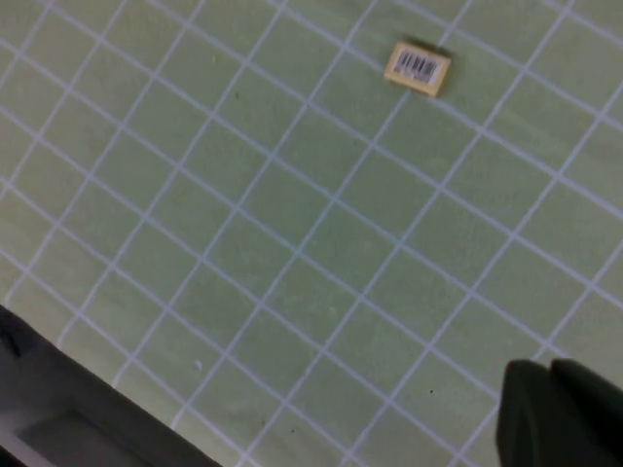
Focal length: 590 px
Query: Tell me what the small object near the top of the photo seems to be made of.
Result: It looks like wood or cardboard, though the photo is too blurry to be certain.
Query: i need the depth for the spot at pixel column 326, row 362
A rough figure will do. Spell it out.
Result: thirty-seven centimetres
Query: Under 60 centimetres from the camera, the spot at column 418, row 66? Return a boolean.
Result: true
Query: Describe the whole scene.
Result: A pale green surface crossed by a diagonal grid of light lines fills most of the view. A small tan rectangular block with dark and light stripes on top sits near the upper edge, right of centre. Dark shapes, probably parts of the gripper, show at the lower left and lower right corners.
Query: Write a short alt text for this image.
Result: Small tan block on a green gridded surface
